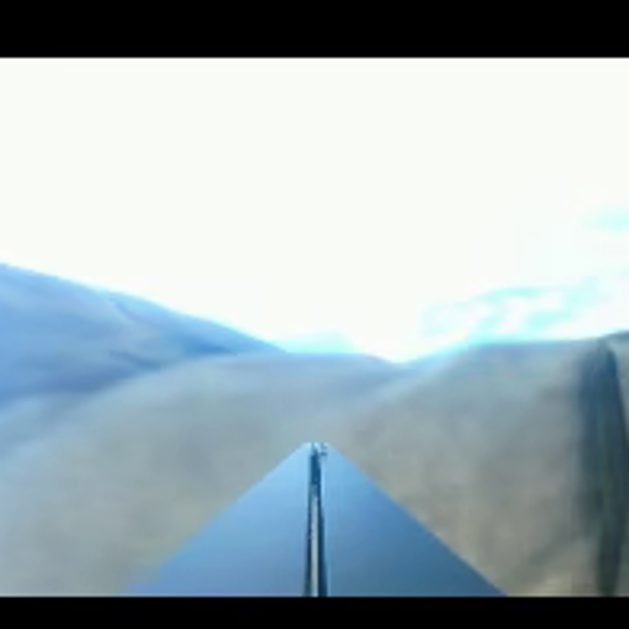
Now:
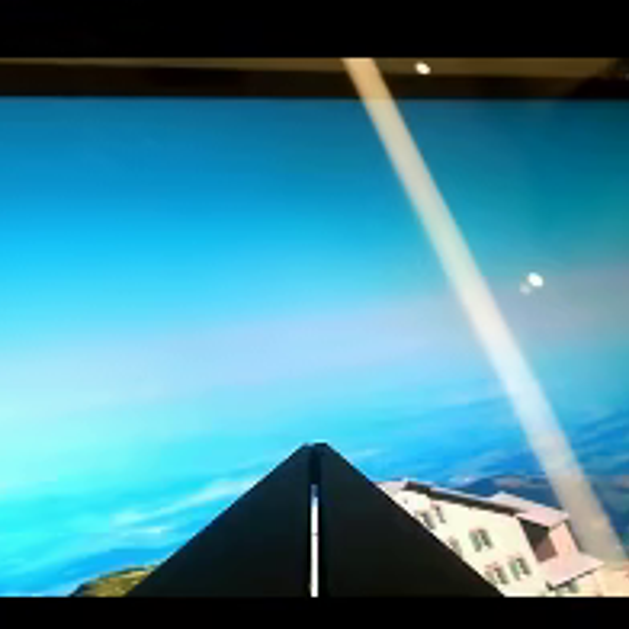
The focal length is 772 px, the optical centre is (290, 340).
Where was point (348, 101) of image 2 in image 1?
out of view
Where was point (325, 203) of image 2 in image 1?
out of view
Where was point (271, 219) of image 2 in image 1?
out of view
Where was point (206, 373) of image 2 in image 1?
out of view
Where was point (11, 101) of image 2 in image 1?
out of view
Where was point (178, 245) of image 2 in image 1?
out of view
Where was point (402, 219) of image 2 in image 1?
out of view
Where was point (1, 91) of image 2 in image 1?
out of view
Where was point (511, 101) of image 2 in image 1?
out of view
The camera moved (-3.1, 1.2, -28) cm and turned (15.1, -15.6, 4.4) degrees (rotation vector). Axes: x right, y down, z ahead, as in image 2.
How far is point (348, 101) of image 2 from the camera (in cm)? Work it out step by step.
Match in image 1: out of view, so can't triangulate
Depth by eye ≈ 90.1 cm
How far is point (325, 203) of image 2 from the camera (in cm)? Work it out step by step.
Match in image 1: out of view, so can't triangulate
Depth by eye ≈ 80.4 cm
